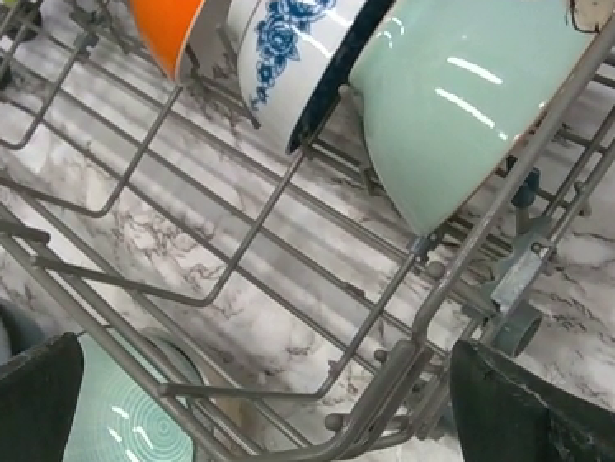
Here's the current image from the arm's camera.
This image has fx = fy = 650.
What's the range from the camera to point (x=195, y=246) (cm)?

roughly 42.3 cm

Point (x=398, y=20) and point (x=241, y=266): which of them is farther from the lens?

point (x=241, y=266)

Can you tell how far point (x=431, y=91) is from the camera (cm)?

roughly 23.1 cm

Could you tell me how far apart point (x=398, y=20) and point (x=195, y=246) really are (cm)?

roughly 22.7 cm

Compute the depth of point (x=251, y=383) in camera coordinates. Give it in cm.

roughly 37.8 cm

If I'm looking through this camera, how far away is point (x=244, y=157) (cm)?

roughly 41.6 cm

